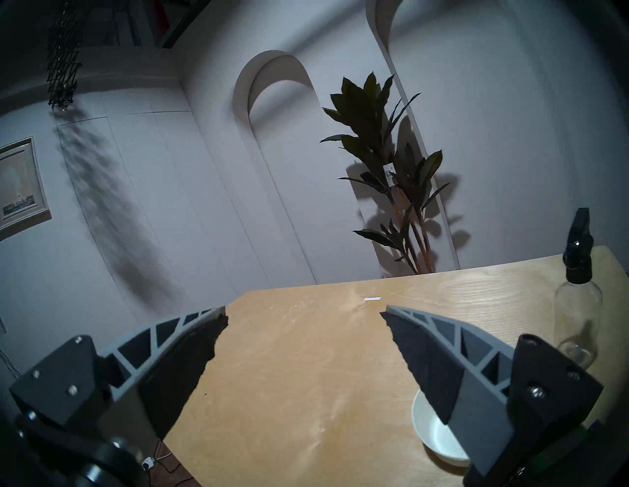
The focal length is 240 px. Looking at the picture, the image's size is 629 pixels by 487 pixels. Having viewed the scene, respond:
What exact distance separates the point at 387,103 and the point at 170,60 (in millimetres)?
2191

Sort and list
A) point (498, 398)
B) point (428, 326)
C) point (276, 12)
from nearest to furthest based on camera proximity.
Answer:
1. point (498, 398)
2. point (428, 326)
3. point (276, 12)

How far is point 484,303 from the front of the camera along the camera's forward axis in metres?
0.40

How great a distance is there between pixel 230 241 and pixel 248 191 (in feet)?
1.66

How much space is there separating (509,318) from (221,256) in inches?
83.23

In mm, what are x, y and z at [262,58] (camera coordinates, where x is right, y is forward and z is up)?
(-368, 1709, 1439)

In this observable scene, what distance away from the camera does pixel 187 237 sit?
190.7cm

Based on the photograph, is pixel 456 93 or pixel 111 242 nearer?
pixel 456 93

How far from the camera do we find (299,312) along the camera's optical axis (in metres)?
0.68

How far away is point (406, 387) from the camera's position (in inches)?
12.35

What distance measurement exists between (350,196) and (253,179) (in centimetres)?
88.9

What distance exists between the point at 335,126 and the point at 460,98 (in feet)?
2.76

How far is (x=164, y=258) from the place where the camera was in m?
1.72

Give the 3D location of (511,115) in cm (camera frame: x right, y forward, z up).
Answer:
(117.6, 115.1, 73.7)

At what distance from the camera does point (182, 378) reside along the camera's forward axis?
0.246 ft

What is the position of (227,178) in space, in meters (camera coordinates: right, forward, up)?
(-0.779, 2.249, 0.606)

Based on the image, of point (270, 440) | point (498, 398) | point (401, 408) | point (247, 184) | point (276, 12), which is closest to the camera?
point (498, 398)

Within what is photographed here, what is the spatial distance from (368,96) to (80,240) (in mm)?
1906

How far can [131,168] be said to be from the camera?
163.5 centimetres

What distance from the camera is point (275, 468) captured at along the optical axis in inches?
10.32

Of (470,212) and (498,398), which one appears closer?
(498,398)

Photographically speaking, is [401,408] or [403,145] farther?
[403,145]

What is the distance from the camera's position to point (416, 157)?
1.37 metres
